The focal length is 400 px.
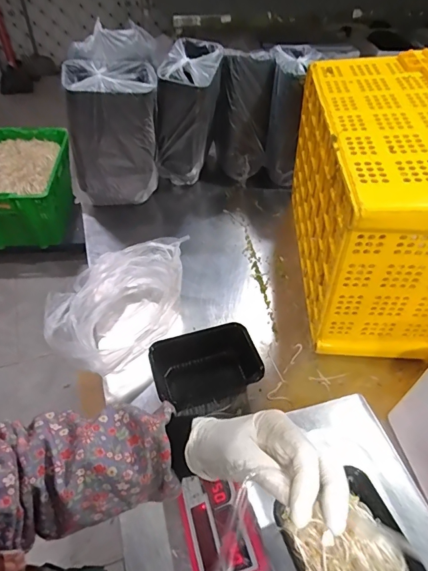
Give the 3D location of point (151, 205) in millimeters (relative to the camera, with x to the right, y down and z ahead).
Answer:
(-177, -226, 1117)

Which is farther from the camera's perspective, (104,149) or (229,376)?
(104,149)

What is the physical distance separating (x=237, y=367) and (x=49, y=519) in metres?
0.424

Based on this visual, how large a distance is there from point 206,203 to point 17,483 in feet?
3.048

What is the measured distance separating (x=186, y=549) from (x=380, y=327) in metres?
0.481

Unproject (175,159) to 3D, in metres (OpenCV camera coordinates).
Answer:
(-0.108, -0.349, 1.099)

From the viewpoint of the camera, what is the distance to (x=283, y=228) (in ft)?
3.433

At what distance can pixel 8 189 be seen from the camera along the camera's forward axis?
179.2 centimetres

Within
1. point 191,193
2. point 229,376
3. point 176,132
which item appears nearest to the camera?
point 229,376

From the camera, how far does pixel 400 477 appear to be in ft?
1.812

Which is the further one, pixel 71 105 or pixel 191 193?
pixel 191 193

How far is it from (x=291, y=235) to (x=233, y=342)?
40.2cm

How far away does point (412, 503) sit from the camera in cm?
52.7

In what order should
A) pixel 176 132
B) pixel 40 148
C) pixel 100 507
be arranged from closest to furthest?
1. pixel 100 507
2. pixel 176 132
3. pixel 40 148

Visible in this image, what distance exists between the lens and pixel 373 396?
73.6 cm

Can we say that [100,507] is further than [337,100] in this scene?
No

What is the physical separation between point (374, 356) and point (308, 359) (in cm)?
13.7

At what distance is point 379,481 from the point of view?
0.550 meters

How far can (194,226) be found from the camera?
1041mm

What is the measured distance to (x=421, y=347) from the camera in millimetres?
746

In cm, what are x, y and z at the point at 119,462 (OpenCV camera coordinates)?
(-8.3, 15.5, 34.8)

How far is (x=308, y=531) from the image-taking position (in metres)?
0.431

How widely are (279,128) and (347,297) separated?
594 millimetres
